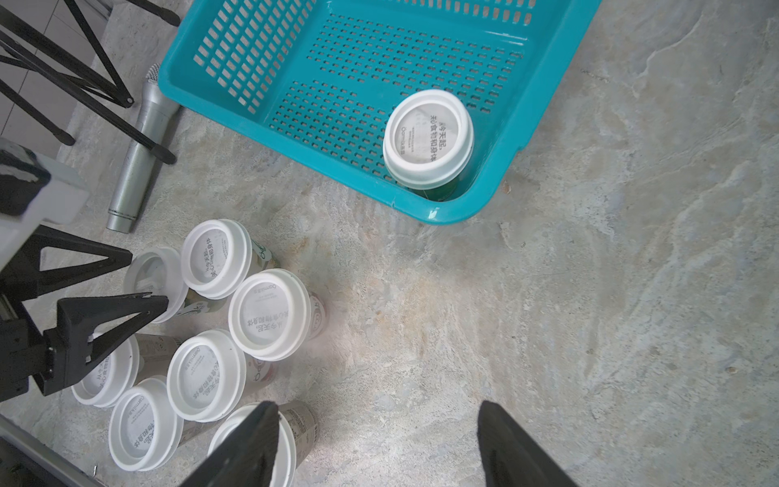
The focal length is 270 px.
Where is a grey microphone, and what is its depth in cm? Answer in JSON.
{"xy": [158, 108], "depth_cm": 40.6}
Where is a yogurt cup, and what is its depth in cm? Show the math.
Position in the image: (212, 372)
Endpoints: (187, 340), (236, 403)
Apparent span = sqrt((236 - 187)^2 + (403 - 340)^2) = 80 px
Physical span ≈ 6.9 cm
Depth = focal length * physical span / apparent span = 270 * 6.9 / 80 = 23.3 cm
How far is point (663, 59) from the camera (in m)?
0.247
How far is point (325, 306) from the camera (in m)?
0.296
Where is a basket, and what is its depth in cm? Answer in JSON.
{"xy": [301, 73], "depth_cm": 37.1}
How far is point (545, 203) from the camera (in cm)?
25.3
